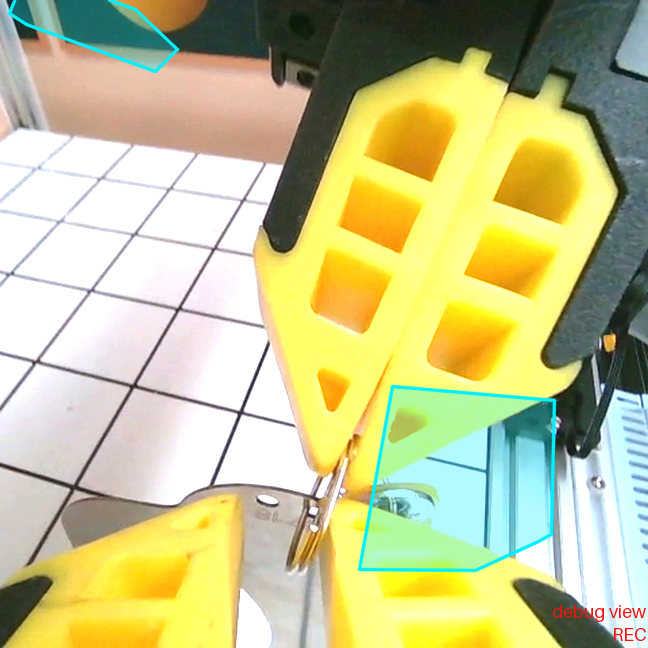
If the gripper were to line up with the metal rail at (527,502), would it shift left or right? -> Right, no doubt.
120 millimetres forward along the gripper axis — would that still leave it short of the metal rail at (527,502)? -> yes
